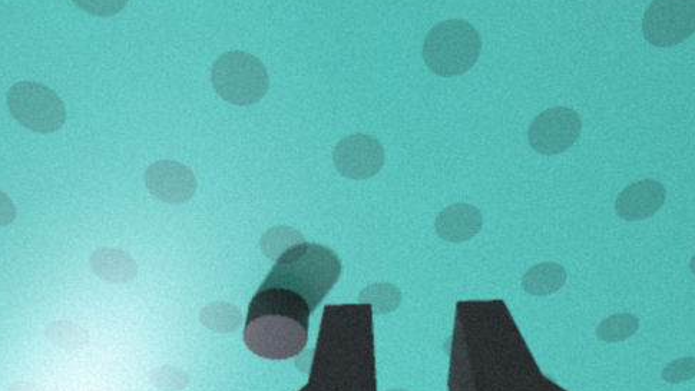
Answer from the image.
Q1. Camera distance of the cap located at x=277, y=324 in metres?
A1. ~0.162 metres

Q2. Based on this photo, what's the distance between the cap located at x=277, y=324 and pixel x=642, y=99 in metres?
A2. ~0.117 metres

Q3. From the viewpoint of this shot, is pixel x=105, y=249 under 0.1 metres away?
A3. No

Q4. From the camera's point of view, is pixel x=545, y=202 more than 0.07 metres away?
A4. Yes

